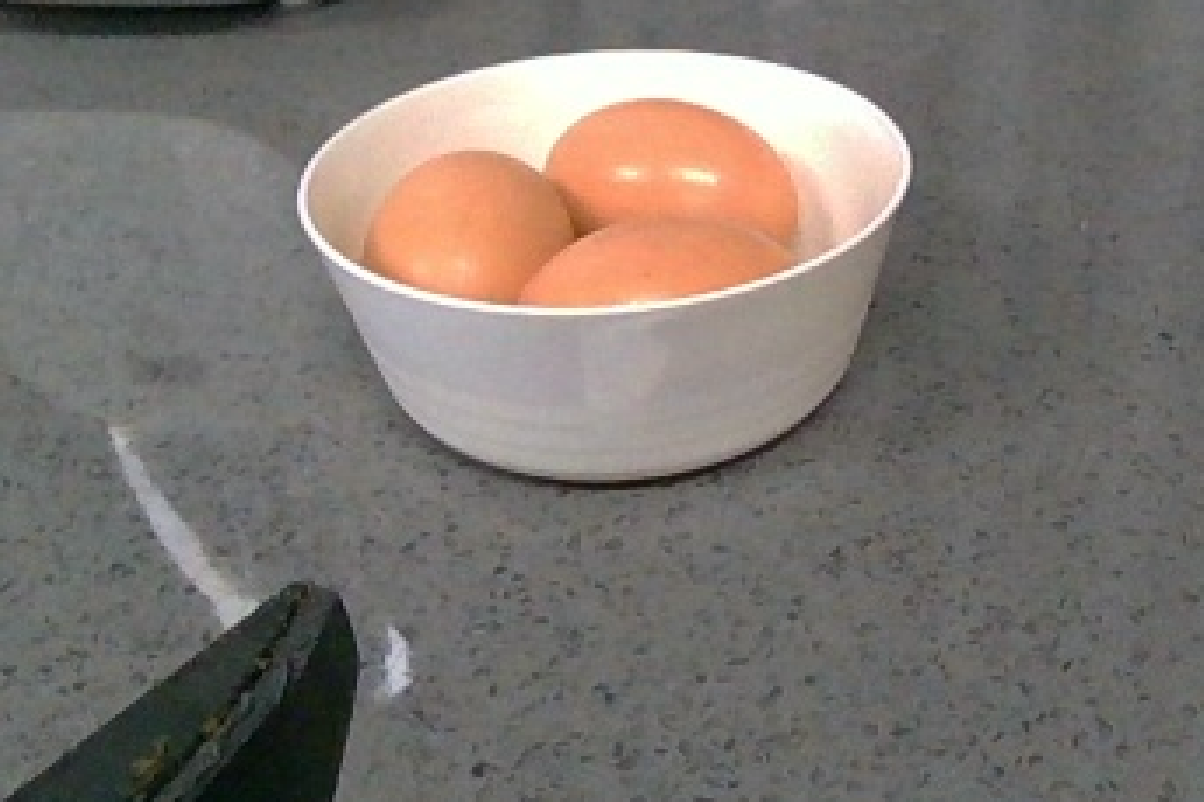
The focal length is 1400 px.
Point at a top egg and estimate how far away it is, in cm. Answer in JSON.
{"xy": [649, 155], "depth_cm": 29.3}
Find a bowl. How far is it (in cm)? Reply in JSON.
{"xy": [680, 383], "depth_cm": 23.7}
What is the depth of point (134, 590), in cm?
23.7
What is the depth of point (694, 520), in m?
0.25
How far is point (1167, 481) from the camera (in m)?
0.26
